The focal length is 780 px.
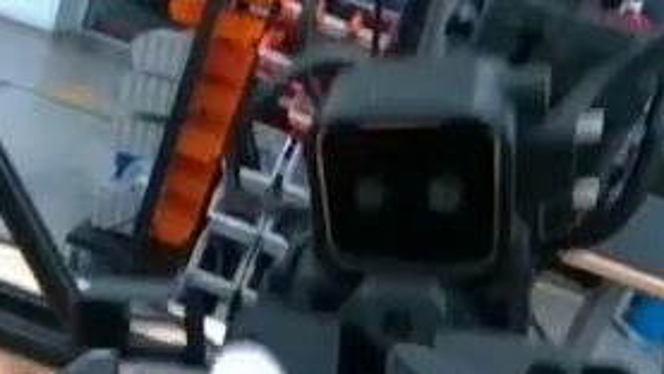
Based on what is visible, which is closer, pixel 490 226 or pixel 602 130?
pixel 490 226

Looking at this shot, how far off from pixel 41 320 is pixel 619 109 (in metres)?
0.447

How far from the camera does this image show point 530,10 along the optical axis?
0.253 m

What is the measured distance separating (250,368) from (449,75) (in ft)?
0.409

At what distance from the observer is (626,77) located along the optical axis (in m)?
0.251

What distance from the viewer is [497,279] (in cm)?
21.7

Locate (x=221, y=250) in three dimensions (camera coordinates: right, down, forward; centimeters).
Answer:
(-33.2, 19.0, 230.2)

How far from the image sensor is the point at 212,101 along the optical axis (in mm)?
2431

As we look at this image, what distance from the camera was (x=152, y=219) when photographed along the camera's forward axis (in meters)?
2.481

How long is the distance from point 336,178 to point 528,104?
68 mm

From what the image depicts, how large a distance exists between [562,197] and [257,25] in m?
2.208

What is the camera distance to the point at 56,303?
521 mm

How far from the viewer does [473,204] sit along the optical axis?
0.204 m

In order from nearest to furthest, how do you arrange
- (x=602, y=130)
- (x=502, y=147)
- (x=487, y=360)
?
(x=487, y=360) < (x=502, y=147) < (x=602, y=130)

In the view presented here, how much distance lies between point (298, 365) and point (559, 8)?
0.139 m

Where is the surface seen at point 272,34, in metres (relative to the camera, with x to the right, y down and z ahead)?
(-0.188, -0.454, 2.373)

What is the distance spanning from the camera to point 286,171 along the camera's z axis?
2.171 meters

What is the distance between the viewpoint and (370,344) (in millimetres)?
205

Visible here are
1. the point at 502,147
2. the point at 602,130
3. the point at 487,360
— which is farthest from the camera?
the point at 602,130

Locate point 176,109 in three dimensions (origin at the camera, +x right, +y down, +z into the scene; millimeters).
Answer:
(-497, -248, 2444)

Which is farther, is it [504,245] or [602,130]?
[602,130]

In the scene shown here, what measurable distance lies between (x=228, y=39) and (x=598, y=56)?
2.231 metres
